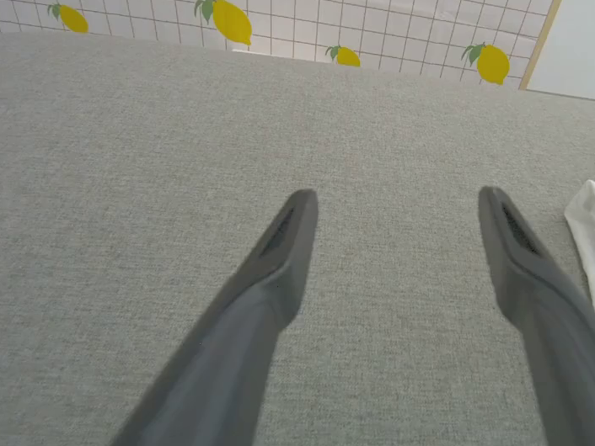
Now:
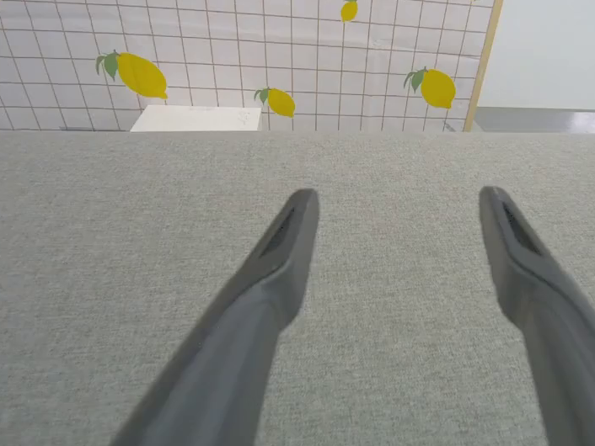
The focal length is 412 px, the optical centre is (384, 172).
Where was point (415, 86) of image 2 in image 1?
[472, 59]
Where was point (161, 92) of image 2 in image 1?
[246, 39]
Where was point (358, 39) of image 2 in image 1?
[426, 9]
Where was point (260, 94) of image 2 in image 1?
[331, 51]
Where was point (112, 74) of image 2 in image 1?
[207, 17]
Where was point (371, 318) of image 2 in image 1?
[440, 182]
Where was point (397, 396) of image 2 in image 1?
[457, 224]
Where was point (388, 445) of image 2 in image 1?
[450, 245]
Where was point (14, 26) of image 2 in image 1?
out of view
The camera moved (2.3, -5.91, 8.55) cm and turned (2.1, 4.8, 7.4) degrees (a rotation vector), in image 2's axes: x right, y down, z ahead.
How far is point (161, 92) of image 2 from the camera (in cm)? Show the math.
Same point in image 1: (246, 39)
Lens distortion: small
Without the rotation = (246, 39) rotated by (-2.1, -4.8, -7.4) degrees = (193, 73)
Parallax in x = 193 - 161 = 32 px
Pixels from centre = 193 - 384 = -191 px
Depth = (focal length × move right - pixels from centre × move ahead) / parallax = (412 × 2.3 - (-191) × 8.55) / 32 = (947.6 - (-1633.05)) / 32 = 2580.65 / 32 = 80.6 cm
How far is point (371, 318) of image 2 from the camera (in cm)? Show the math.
Same point in image 1: (440, 182)
Lens distortion: small
Without the rotation = (440, 182) rotated by (-2.1, -4.8, -7.4) degrees = (407, 192)
Parallax in y = 192 - 318 = -126 px
Pixels from centre = 192 - 172 = 20 px
Depth = (focal length × move down - pixels from centre × move ahead) / parallax = (412 × (-5.91) - 20 × 8.55) / (-126) = (-2434.92 - 171) / (-126) = -2605.92 / (-126) = 20.7 cm
